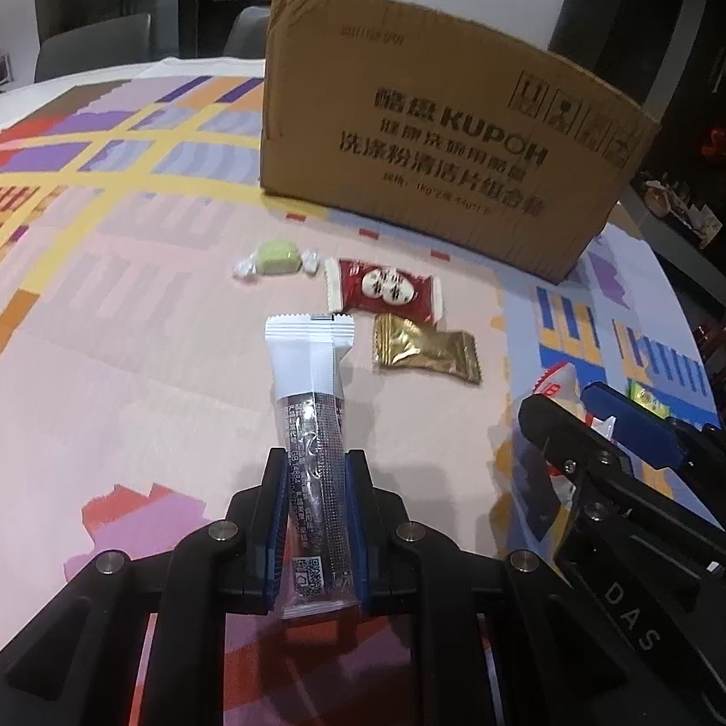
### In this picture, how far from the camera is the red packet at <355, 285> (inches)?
7.4 in

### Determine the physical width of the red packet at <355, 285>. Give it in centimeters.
2.5 cm

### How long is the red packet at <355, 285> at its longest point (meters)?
0.063 m

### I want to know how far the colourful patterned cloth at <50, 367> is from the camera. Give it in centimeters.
16.2 cm

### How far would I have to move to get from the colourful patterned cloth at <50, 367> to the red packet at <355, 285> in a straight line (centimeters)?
16.7 cm

